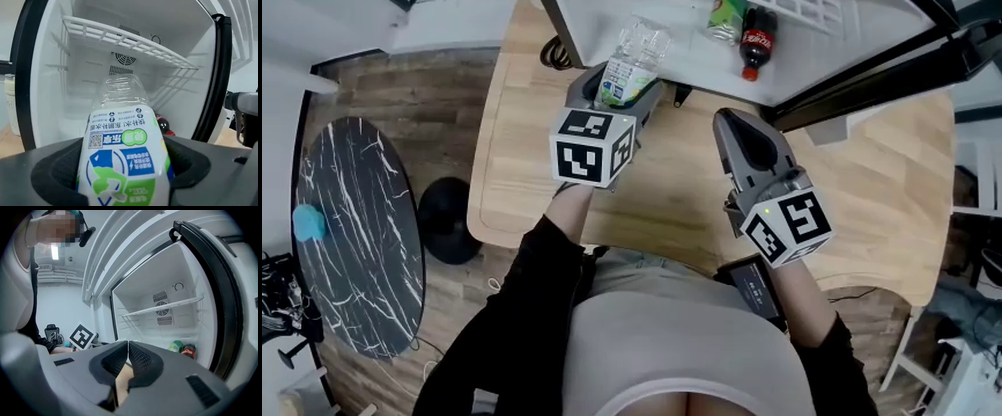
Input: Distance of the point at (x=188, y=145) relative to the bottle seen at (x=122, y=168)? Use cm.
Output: 6 cm
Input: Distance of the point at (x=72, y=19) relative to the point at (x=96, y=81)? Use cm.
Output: 21 cm
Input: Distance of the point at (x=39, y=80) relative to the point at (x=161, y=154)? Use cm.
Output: 14 cm
